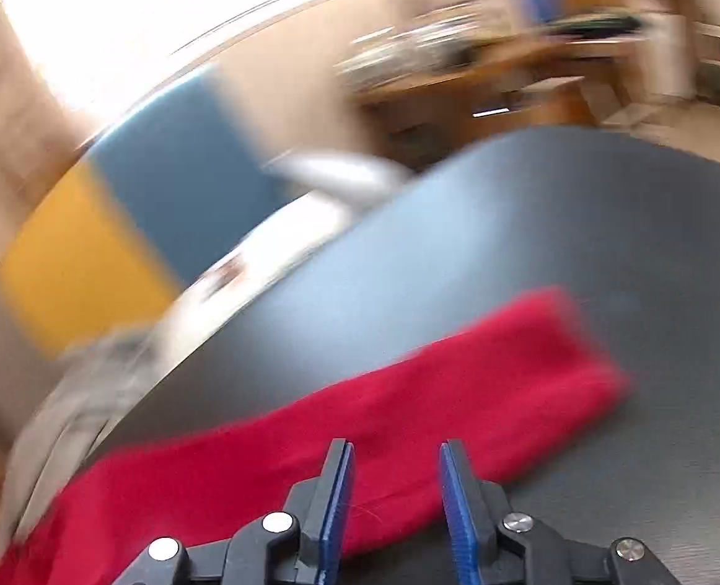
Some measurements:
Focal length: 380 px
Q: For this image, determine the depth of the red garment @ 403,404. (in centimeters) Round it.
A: 23cm
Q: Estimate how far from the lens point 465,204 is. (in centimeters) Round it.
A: 38cm
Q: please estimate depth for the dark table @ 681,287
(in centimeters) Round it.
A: 19cm
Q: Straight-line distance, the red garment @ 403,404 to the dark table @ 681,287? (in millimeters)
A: 207mm
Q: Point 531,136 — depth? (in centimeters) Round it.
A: 44cm
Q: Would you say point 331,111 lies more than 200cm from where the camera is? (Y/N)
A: N
